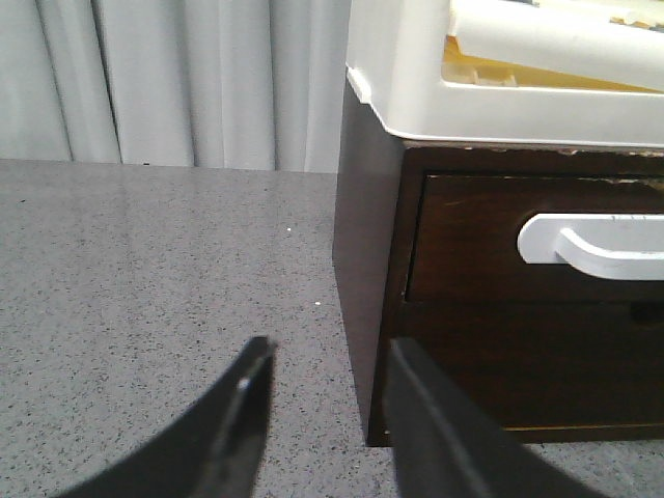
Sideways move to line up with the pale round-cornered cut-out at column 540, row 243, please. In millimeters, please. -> Roughly 115 millimeters right.
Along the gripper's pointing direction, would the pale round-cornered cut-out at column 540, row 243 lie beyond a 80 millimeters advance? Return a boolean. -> true
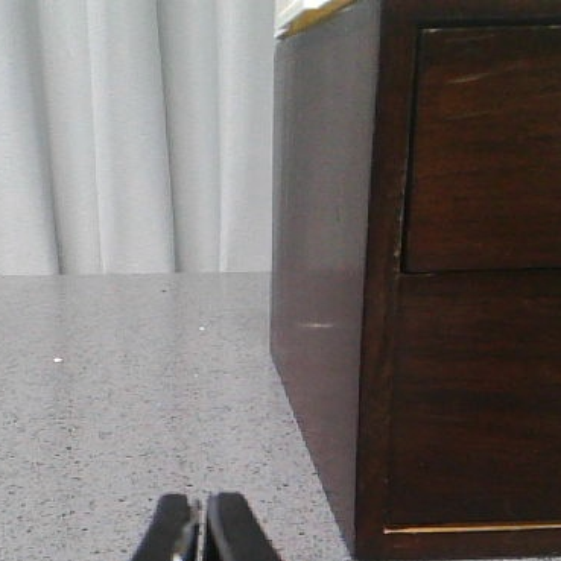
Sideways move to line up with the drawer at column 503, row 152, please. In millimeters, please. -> Roughly 103 millimeters right.
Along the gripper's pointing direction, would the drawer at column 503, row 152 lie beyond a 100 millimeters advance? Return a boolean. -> true
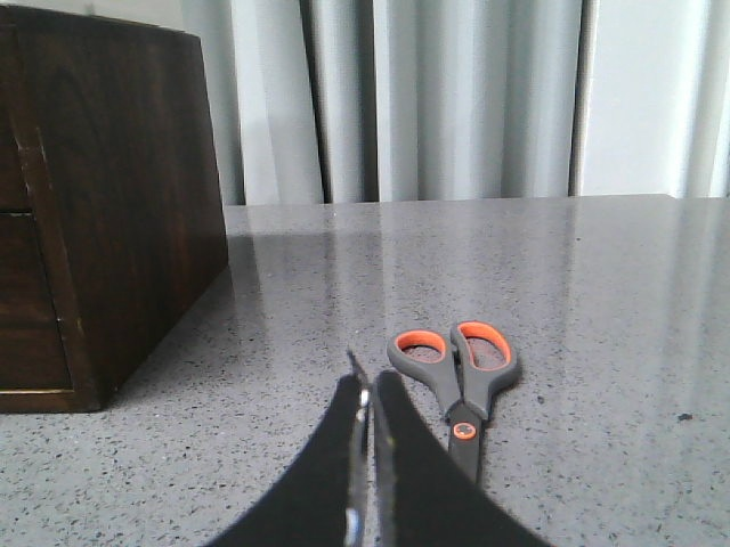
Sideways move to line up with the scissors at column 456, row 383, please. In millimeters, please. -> Roughly 49 millimeters right.
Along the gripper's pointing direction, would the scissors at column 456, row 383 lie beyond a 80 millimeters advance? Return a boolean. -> true
